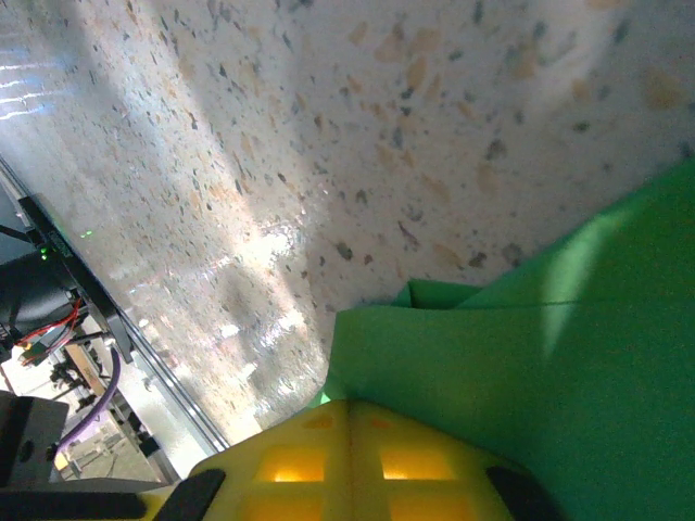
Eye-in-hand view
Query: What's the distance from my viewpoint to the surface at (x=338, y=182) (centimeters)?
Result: 6.1 cm.
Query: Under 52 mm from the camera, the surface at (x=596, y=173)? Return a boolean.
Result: True
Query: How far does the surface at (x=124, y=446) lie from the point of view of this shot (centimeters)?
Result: 206.1 cm.
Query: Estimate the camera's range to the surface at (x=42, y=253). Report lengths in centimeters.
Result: 36.2 cm.
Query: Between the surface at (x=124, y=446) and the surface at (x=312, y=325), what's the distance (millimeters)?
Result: 2419 mm.
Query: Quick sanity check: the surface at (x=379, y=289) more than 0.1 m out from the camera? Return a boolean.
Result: False
